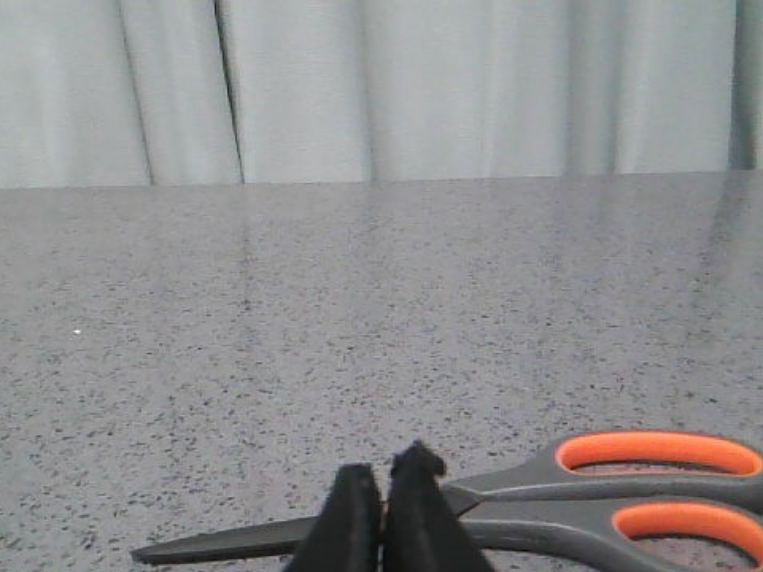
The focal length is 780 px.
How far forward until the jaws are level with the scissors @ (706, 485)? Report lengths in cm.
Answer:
11.1
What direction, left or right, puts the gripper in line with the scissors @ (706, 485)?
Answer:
right
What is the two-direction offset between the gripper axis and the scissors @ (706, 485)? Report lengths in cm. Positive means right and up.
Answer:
(10.2, -6.9)
